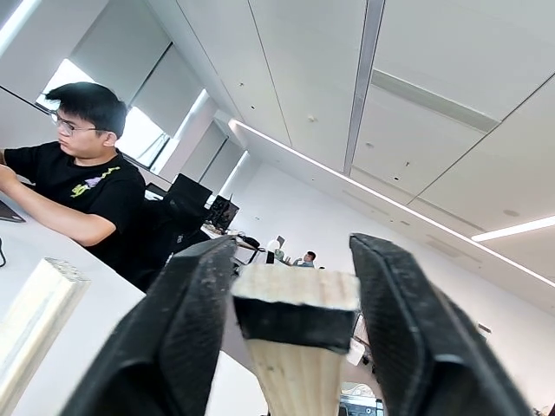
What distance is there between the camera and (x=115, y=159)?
1033 mm

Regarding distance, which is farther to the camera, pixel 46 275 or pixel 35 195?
pixel 35 195

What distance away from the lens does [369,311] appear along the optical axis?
8.5 cm

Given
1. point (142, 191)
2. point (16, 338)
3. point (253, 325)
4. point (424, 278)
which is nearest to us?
point (424, 278)

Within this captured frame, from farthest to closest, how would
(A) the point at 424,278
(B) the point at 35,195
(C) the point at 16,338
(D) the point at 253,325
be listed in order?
(B) the point at 35,195
(C) the point at 16,338
(D) the point at 253,325
(A) the point at 424,278

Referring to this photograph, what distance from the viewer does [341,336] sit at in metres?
0.081

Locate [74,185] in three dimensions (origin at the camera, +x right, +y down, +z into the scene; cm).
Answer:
(-78.0, -14.4, 96.8)

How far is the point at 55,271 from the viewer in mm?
198

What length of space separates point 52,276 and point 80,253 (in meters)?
0.736

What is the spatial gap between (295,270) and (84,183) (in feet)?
3.811

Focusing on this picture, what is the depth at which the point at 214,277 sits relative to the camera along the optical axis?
0.268 feet

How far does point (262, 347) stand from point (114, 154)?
119.9 centimetres

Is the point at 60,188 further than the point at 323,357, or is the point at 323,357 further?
the point at 60,188

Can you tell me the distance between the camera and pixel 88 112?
35.22 inches

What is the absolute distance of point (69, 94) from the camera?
87.0 centimetres

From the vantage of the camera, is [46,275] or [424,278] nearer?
[424,278]

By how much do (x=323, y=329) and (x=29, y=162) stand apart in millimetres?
1394

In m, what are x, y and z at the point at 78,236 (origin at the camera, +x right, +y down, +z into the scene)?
(-0.662, 0.035, 0.839)

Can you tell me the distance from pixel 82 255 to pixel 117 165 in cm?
40.5

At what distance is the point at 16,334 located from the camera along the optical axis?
7.35 inches

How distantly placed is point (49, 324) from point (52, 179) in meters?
1.069

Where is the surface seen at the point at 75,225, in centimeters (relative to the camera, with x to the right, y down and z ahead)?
(-66.8, 0.2, 83.2)

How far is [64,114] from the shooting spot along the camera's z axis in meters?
0.881
